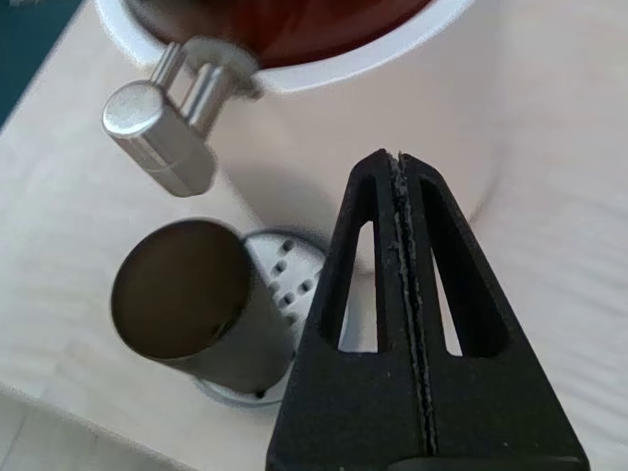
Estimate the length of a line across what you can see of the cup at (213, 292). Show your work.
Physical span ≈ 7.3 cm
Edge pixels: (184, 371), (235, 233)
Span in the image = √((235 − 184)² + (371 − 233)²) = 147 px
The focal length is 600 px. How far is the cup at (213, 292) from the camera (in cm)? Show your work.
Distance from the camera = focal length × physical span ÷ span in the image = 600 × 7.3 ÷ 147 = 29.8 cm
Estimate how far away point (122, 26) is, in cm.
27.5
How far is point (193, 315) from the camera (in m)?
0.315
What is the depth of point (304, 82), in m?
0.246
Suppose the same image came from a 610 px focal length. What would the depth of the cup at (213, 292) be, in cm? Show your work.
Distance from the camera = focal length × physical span ÷ span in the image = 610 × 7.3 ÷ 147 = 30.3 cm
